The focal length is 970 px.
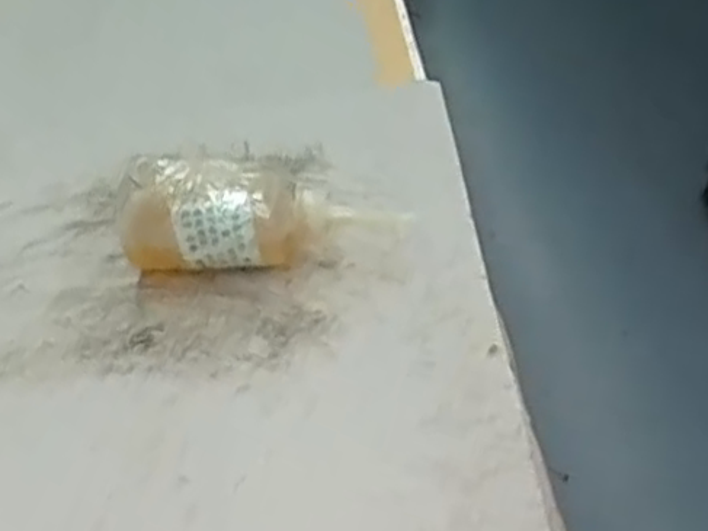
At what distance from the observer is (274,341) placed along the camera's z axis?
1.692 ft

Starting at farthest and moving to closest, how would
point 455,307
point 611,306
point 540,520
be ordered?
point 611,306
point 455,307
point 540,520

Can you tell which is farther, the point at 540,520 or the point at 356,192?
the point at 356,192

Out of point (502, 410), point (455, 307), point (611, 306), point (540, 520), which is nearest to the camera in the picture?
point (540, 520)

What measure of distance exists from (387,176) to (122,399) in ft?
0.72

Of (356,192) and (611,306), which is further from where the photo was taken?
(611,306)

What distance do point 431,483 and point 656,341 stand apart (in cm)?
100.4

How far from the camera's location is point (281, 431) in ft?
1.53

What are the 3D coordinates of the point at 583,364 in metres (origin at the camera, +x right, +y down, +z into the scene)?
(0.326, 0.140, 1.373)

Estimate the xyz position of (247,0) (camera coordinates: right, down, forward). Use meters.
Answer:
(-0.094, -0.235, 0.860)

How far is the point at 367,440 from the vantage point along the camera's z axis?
0.46 m

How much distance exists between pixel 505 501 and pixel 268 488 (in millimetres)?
107

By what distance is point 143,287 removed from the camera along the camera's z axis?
1.835 ft

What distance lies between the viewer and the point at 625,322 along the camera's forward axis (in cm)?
136.4

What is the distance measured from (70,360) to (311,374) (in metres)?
0.13

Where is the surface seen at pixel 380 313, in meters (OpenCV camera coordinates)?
(0.014, 0.026, 0.524)

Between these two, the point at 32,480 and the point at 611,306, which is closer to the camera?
the point at 32,480

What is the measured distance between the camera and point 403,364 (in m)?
0.50

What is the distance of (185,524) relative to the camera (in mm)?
435

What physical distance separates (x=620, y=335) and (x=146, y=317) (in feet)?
3.17

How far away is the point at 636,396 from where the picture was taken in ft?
4.54

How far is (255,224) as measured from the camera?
1.724 feet

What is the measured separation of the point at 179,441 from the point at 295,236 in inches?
5.33
